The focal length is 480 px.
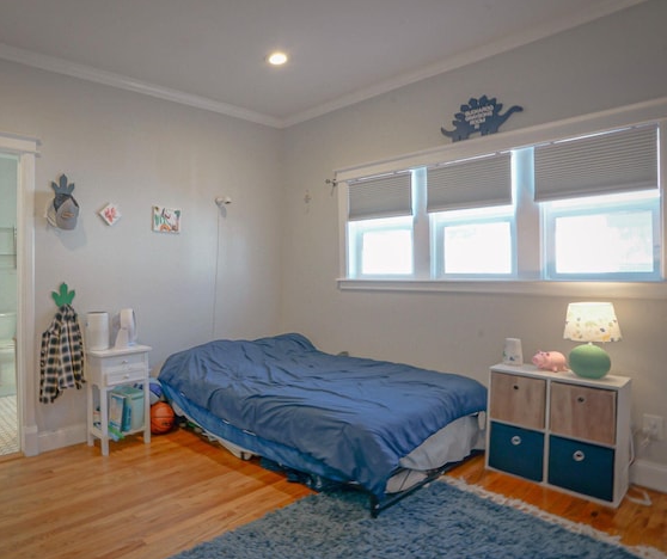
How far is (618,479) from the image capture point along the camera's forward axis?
94.2 inches

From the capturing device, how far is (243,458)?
2998 millimetres

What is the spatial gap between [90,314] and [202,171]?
1.50 m

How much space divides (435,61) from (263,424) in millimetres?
2654

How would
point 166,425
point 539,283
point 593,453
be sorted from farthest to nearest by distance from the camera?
point 166,425, point 539,283, point 593,453

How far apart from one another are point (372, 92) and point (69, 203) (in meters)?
2.37

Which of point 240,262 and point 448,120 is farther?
point 240,262

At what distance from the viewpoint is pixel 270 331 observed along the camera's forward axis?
15.0ft

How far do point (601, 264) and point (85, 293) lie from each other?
3379 mm

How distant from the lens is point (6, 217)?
5150 millimetres

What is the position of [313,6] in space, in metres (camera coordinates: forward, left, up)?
(2.60, 0.11, 1.49)

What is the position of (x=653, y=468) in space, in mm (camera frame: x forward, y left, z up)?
(2556, -1690, -1002)

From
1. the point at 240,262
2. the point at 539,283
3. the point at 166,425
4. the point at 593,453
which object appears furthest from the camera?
the point at 240,262

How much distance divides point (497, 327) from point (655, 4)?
1960mm

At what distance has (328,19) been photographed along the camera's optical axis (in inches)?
108

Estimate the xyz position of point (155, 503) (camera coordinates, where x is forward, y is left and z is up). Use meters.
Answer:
(2.44, 0.92, -1.16)

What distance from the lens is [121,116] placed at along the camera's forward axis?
11.6 ft

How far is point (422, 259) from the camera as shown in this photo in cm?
357

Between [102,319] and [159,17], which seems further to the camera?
[102,319]

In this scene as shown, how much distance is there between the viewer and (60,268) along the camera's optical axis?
324 cm

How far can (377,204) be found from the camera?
12.5ft

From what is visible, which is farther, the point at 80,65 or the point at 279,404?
the point at 80,65

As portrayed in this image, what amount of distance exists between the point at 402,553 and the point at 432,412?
770 mm
